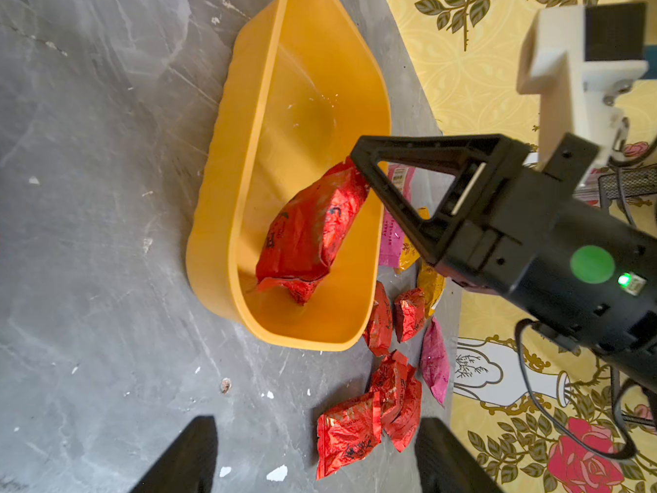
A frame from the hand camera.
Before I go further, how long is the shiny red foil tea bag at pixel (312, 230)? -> 88 mm
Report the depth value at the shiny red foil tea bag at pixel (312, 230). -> 202 mm
